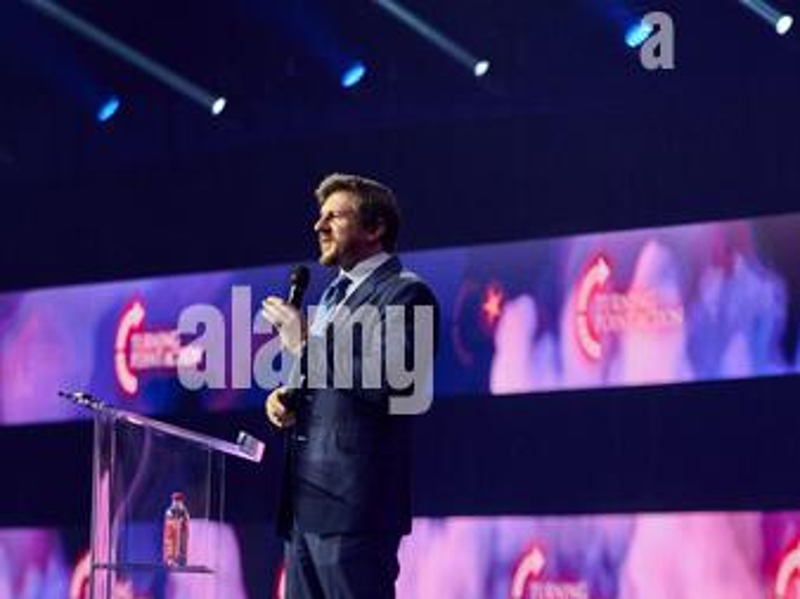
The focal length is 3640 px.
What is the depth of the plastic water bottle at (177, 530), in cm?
832.8
